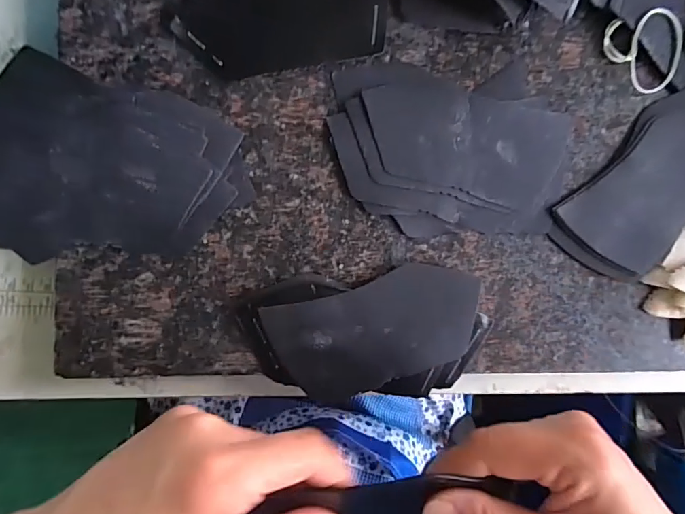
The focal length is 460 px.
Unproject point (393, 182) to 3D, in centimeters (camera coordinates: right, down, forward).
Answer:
(3.2, -4.7, 28.5)

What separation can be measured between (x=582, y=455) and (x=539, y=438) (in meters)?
0.02

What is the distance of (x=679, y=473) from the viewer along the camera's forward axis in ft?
1.95

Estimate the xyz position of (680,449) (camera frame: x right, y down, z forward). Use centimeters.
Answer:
(32.5, 18.5, 43.4)

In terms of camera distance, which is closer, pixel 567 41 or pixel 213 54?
pixel 213 54

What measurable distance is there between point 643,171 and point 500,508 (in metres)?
0.24

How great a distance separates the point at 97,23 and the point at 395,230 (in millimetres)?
213

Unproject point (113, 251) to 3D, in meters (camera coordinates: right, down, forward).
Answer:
(-0.135, -0.003, 0.271)

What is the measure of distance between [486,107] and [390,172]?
0.08 meters

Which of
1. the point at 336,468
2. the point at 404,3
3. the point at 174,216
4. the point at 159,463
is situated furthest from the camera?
the point at 404,3

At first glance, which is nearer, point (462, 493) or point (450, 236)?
point (462, 493)

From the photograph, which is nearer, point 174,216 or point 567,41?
point 174,216

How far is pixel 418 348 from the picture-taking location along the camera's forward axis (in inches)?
11.29

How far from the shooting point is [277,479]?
0.19 metres

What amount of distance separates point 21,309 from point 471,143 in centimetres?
30.2

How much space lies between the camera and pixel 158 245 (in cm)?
26.8

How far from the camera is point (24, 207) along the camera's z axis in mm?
257

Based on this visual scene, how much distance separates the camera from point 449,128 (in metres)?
0.29

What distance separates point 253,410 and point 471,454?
0.721 feet

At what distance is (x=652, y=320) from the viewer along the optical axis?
1.043ft

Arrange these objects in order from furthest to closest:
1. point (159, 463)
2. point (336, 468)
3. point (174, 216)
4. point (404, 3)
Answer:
point (404, 3)
point (174, 216)
point (336, 468)
point (159, 463)

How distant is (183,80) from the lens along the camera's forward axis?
0.27m

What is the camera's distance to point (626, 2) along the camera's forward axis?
29.9 cm
